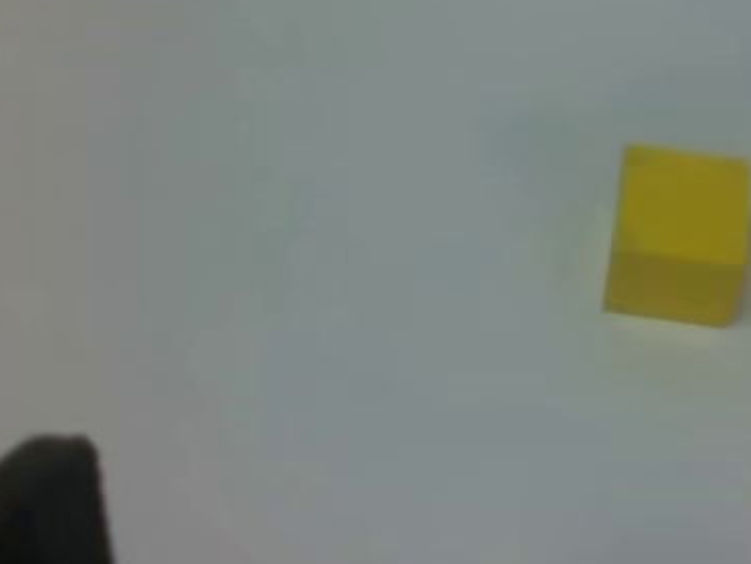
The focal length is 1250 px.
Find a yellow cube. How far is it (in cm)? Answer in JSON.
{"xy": [678, 263], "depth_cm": 37.8}
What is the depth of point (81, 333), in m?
0.392
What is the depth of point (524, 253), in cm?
41.5
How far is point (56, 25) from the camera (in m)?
0.474
